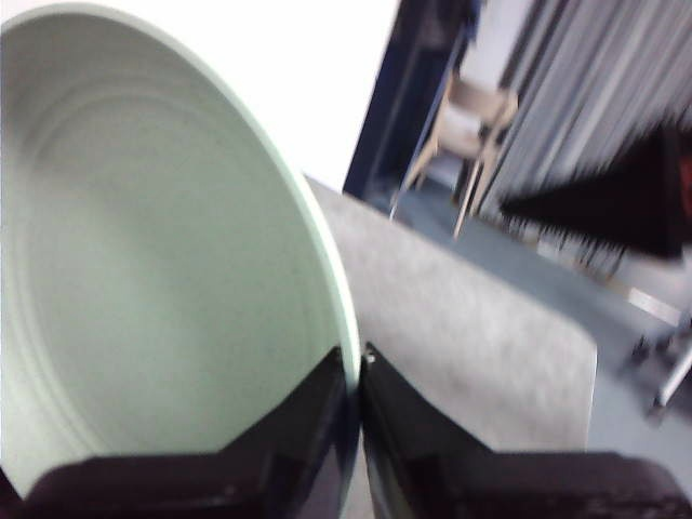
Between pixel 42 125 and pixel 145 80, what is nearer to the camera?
pixel 145 80

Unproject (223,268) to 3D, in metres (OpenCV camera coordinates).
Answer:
(-0.042, 0.003, 0.158)

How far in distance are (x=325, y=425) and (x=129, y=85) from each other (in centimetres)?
11.6

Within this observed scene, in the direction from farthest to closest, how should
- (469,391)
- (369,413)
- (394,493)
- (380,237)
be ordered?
(380,237)
(469,391)
(369,413)
(394,493)

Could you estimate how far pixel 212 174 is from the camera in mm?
147

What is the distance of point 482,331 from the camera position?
708 millimetres

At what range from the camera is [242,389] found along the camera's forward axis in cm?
16.7

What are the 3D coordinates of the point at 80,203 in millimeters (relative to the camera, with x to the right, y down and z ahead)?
(-97, -20, 174)

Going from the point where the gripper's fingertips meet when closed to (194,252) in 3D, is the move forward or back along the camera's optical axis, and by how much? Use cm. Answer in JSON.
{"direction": "forward", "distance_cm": 3.0}

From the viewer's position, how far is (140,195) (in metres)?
0.16

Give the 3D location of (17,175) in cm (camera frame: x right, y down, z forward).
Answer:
(-11.7, -3.0, 17.2)

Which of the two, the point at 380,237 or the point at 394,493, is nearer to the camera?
the point at 394,493

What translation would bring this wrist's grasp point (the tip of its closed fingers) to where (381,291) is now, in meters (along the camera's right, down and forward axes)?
(0.039, 0.018, 0.569)

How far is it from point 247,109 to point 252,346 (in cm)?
8.0

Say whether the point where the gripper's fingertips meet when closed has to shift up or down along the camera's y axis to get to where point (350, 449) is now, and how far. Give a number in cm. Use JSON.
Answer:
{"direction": "down", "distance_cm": 1.9}

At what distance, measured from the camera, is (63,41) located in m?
0.14

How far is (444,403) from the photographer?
548mm

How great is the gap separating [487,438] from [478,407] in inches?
1.73

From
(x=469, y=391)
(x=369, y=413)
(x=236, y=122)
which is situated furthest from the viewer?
(x=469, y=391)

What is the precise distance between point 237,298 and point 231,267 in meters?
0.01

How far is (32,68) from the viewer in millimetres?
146

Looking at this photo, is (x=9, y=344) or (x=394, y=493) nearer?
(x=394, y=493)

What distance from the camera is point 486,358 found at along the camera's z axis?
0.65 meters

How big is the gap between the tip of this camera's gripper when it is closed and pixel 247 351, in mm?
47

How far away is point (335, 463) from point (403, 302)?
0.60 metres

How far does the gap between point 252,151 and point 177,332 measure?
0.255 feet

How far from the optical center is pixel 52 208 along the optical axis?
0.581 ft
